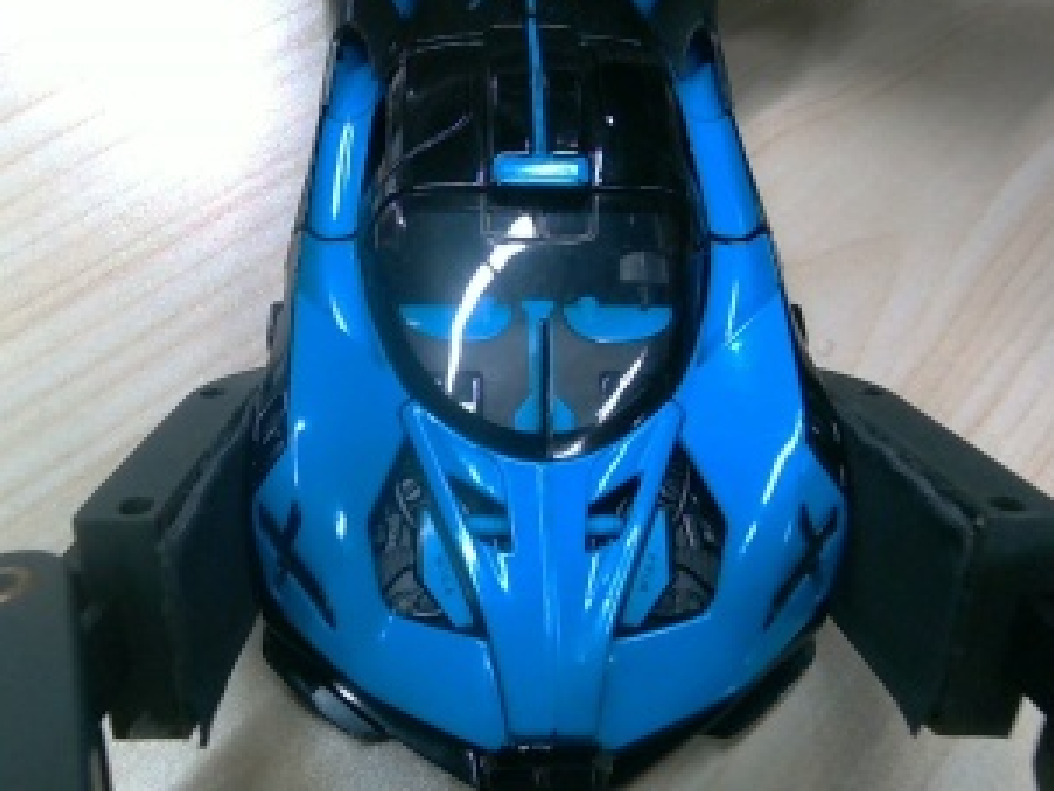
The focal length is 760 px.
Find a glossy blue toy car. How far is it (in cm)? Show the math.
Position in the image: (548, 474)
Opposite edges: (271, 369), (810, 369)
Span in the image = 810 - 271 = 539 px
Actual span ~ 5.7 cm
Depth = focal length * actual span / span in the image = 760 * 5.7 / 539 = 8.0 cm
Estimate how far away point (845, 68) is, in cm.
15.3
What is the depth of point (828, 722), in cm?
9.2
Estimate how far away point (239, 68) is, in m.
0.153
